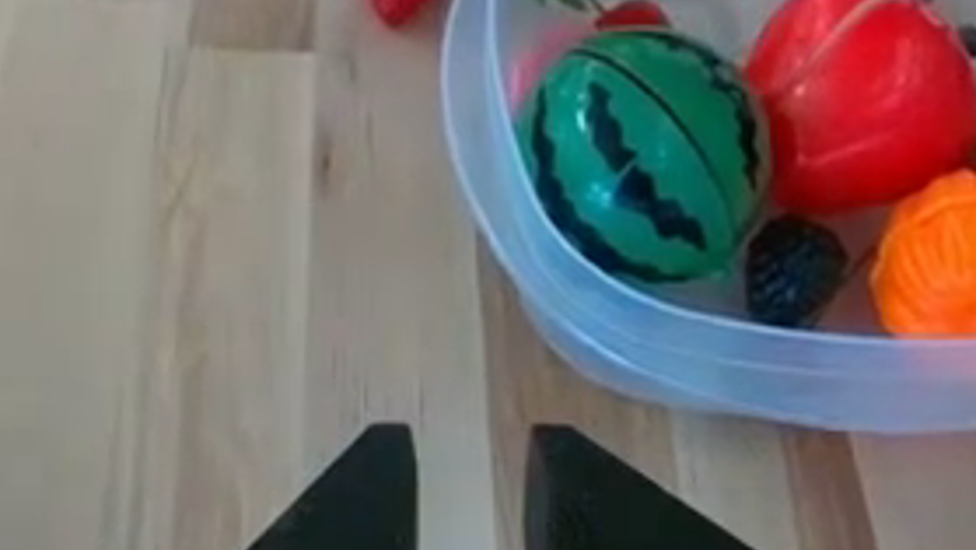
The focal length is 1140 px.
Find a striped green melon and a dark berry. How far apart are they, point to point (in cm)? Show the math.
Striped green melon: at (645, 162), depth ≈ 23.8 cm
Dark berry: at (792, 267), depth ≈ 26.6 cm
Difference in the image plane ≈ 4.6 cm
Depth difference = 26.6 − 23.8 = 2.8 cm
Straight-line distance = √(difference in the image plane² + depth difference²) = √(4.6² + 2.8²) = 5.4 cm
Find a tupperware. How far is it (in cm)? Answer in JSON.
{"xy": [820, 362], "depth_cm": 24.6}
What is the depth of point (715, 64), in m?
0.253
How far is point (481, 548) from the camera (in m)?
0.252
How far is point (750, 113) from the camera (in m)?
0.248
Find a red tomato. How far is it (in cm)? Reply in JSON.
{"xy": [865, 89], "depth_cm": 25.4}
